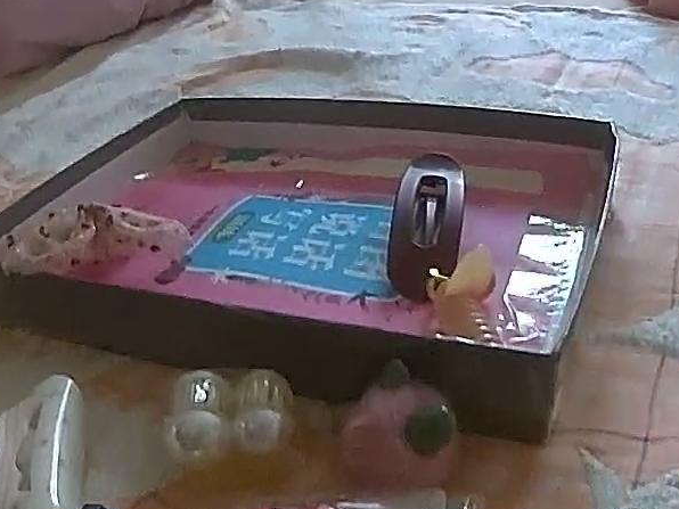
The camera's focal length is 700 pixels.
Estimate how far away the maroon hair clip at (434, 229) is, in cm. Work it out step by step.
Physical size ≈ 3.3 cm
Opposite edges: (390, 225), (461, 232)
Apparent size = sqrt((461 - 390)^2 + (232 - 225)^2) = 71 px
Depth = focal length * physical size / apparent size = 700 * 3.3 / 71 = 32.5 cm
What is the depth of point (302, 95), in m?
0.563
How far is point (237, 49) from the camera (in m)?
0.705
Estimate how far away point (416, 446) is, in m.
0.208
